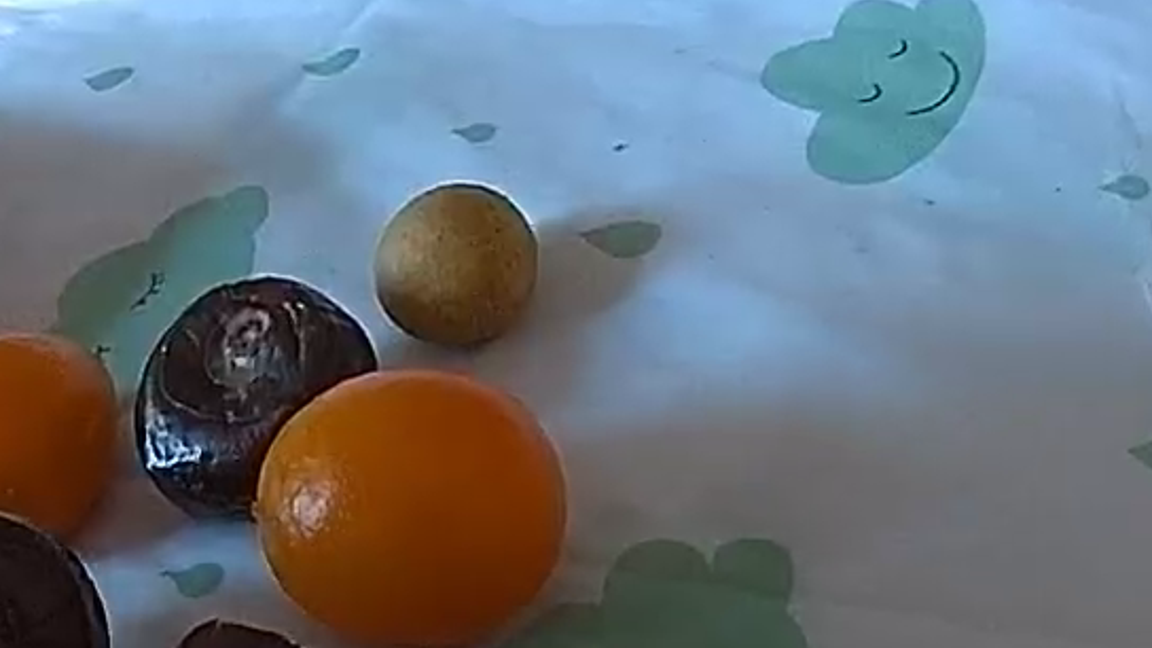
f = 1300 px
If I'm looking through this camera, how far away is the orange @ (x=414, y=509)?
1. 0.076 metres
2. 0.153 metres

2.

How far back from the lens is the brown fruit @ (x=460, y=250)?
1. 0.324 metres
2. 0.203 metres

2.

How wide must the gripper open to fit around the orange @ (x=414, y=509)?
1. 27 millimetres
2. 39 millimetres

2.

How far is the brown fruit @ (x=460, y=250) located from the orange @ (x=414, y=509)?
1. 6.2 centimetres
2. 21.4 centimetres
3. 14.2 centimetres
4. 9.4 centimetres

1.

